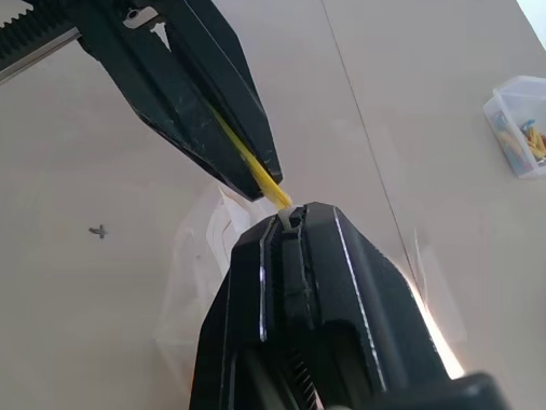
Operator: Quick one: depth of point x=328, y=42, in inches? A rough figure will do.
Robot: 16 inches or so.
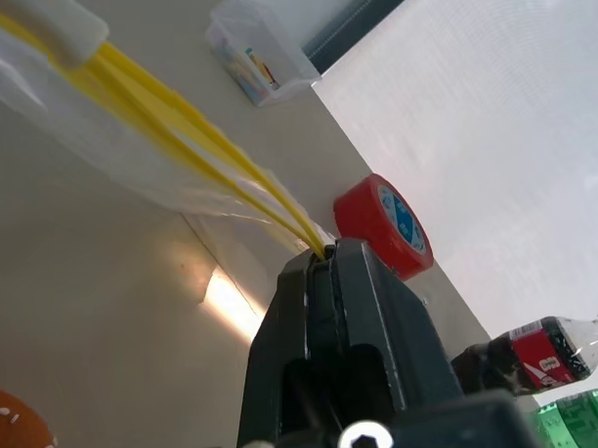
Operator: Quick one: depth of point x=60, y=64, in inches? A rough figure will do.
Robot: 3 inches or so.
